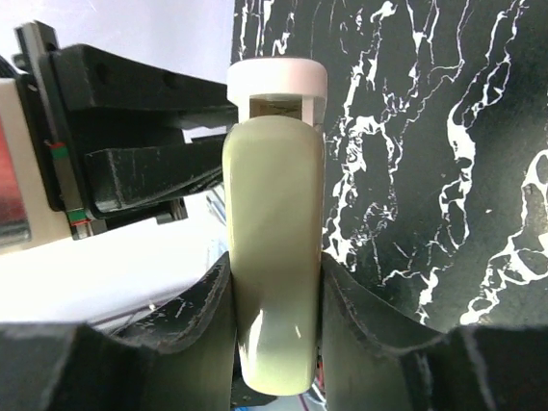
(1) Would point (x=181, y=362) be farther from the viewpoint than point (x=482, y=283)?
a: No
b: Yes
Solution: a
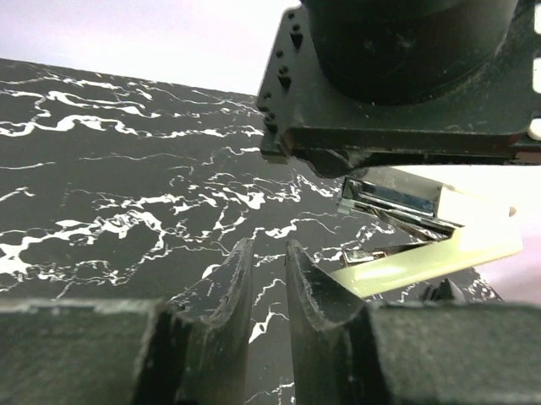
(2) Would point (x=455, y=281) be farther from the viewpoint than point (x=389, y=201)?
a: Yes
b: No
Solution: a
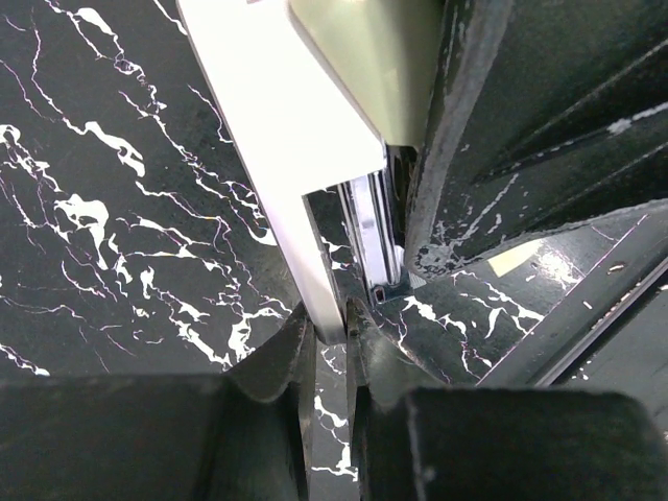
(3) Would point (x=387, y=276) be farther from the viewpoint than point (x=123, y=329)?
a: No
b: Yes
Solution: a
